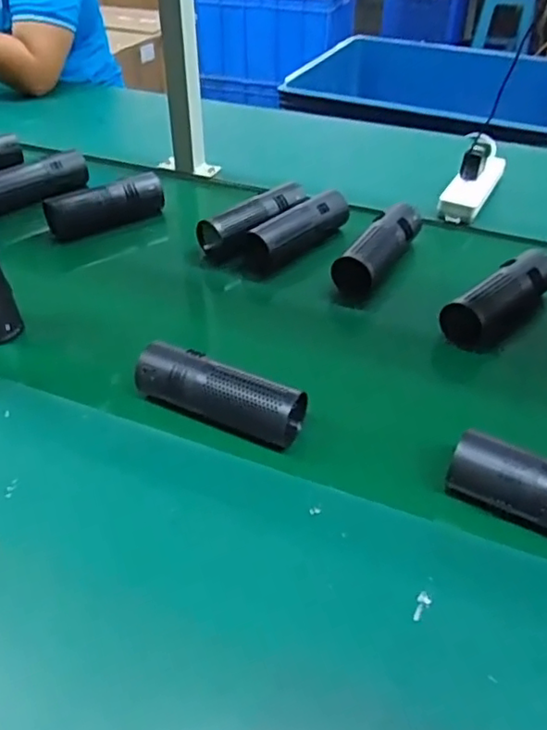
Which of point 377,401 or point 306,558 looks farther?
point 377,401

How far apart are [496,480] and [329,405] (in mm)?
327

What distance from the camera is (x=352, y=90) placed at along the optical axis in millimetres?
1843

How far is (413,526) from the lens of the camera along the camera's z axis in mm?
503

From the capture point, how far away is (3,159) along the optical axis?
1.029 metres

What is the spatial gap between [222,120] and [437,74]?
749 millimetres

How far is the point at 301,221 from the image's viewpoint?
2.734 feet

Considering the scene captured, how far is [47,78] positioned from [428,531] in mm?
1301

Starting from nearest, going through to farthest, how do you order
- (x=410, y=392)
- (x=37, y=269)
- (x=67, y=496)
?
(x=67, y=496), (x=410, y=392), (x=37, y=269)

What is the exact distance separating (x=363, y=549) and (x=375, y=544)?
11 millimetres

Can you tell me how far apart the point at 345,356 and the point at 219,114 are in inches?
35.81

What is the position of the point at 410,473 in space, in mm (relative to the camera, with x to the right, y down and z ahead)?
(171, 136, 777)

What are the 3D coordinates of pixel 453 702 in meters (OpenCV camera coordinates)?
(0.121, 0.227, 0.419)

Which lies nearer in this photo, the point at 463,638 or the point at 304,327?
the point at 463,638

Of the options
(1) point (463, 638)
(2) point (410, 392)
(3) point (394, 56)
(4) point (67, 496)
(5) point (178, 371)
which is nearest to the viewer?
(1) point (463, 638)

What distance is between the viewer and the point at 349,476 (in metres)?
0.818

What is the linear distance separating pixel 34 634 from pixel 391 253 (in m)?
0.585

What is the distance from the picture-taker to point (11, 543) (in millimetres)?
490

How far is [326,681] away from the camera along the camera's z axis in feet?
1.395

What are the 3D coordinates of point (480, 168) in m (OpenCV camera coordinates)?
(0.324, -0.307, 0.967)

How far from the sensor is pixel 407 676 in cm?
43.0

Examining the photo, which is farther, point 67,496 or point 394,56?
point 394,56

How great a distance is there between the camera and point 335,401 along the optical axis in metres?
0.813
